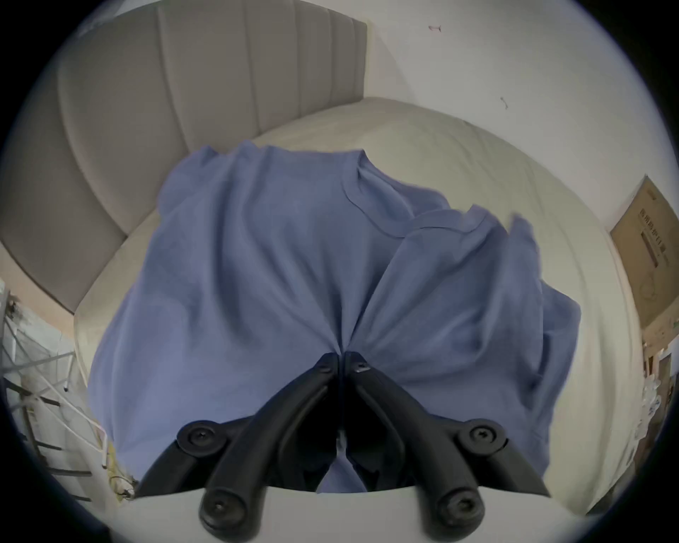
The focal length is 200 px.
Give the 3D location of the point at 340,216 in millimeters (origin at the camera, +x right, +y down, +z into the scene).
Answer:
(1, -51, 181)

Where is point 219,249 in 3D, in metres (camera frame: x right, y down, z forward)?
(-0.108, -0.021, 0.159)

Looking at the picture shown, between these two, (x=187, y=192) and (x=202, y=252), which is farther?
(x=187, y=192)

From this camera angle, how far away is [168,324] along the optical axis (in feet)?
0.38

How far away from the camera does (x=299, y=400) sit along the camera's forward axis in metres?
0.07

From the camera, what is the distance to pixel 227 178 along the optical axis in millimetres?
199

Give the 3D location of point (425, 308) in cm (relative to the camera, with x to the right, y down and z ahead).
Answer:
(5.9, 2.5, 13.0)

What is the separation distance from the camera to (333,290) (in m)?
0.14

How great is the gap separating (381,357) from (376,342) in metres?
0.01

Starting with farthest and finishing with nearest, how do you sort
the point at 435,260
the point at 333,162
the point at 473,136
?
1. the point at 473,136
2. the point at 333,162
3. the point at 435,260

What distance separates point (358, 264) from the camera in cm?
15.0

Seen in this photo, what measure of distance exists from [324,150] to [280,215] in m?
0.16

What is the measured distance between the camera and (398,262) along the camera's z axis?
0.466 feet

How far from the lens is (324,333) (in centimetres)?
12.1

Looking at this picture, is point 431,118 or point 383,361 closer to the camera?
point 383,361

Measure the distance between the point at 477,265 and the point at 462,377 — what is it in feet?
0.30

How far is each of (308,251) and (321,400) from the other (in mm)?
112

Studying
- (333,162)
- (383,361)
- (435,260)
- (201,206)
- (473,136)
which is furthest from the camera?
(473,136)

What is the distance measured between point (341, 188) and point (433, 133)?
0.36 metres

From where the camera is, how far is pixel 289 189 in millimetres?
204

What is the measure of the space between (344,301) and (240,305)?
76mm

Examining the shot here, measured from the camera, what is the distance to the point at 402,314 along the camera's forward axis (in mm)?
129

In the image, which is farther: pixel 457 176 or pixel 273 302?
pixel 457 176
